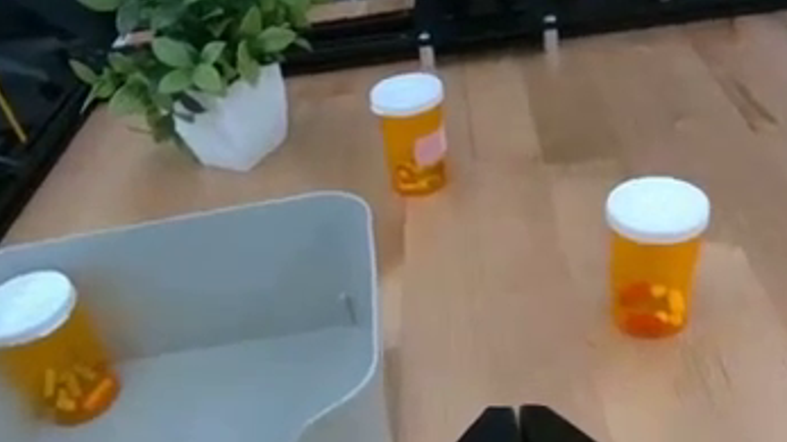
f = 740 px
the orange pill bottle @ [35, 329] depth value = 12.8 inches.
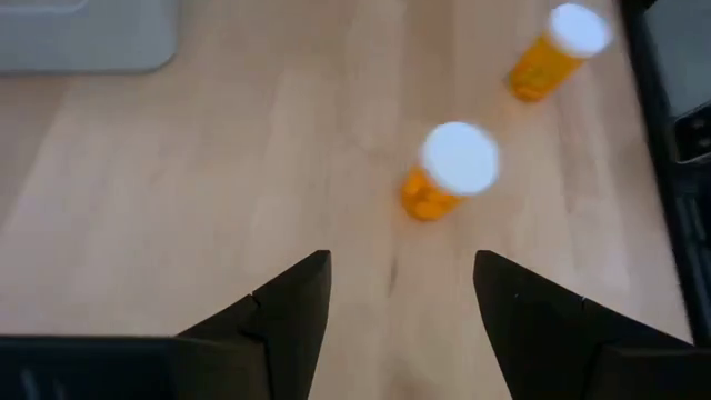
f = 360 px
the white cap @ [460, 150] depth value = 8.2 inches.
